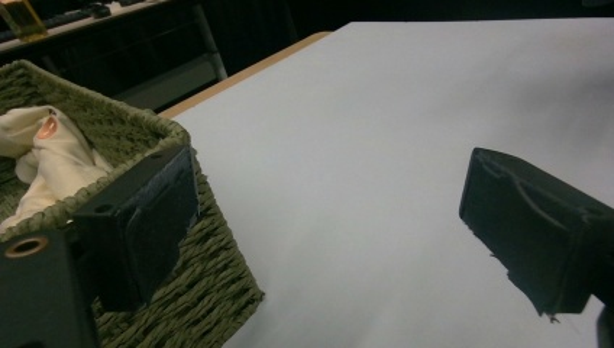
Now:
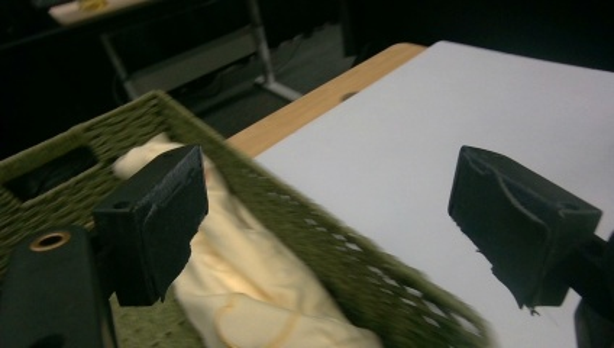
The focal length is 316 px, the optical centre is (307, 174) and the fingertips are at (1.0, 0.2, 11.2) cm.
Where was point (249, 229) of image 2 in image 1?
[89, 166]
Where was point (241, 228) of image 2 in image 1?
[78, 165]
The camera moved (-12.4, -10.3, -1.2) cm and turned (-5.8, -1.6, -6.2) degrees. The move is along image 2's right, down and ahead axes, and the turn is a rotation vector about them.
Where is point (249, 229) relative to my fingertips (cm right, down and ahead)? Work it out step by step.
Match in image 1: (89, 166)
Lens distortion: small
With the camera's turn undone = (89, 166) rotated by (5.8, 1.6, 6.2) degrees = (103, 111)
Disparity in x = 103 − 249 = -146 px
Pixels from centre = 103 − 307 = -204 px
Depth = (focal length × move right − pixels from centre × move ahead) / disparity = (316 × (-12.4) − (-204) × (-1.2)) / (-146) = (-3918.4 − 244.8) / (-146) = -4163.2 / (-146) = 28.5 cm
Right of the camera = (x − centre x) × depth / focal length = (249 − 307) × 28.5 / 316 = -5.2 cm
Down from the camera = (y − centre y) × depth / focal length = (229 − 174) × 28.5 / 316 = 5.0 cm
Offset = (right, down, depth) − fingertips = (-5.2, 5.0, 28.5) − (1.0, 0.2, 11.2) = (-6.2, 4.8, 17.3) cm
Between the fingers? no
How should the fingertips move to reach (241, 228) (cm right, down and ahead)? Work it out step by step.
Match in image 1: (78, 165)
Lens distortion: small
With the camera's turn undone = (78, 165) rotated by (5.8, 1.6, 6.2) degrees = (93, 109)
Disparity in x = 93 − 241 = -148 px
Pixels from centre = 93 − 307 = -214 px
Depth = (focal length × move right − pixels from centre × move ahead) / disparity = (316 × (-12.4) − (-214) × (-1.2)) / (-148) = (-3918.4 − 256.8) / (-148) = -4175.2 / (-148) = 28.2 cm
Right of the camera = (x − centre x) × depth / focal length = (241 − 307) × 28.2 / 316 = -5.9 cm
Down from the camera = (y − centre y) × depth / focal length = (228 − 174) × 28.2 / 316 = 4.8 cm
Offset = (right, down, depth) − fingertips = (-5.9, 4.8, 28.2) − (1.0, 0.2, 11.2) = (-6.9, 4.6, 17.0) cm
Between the fingers? no
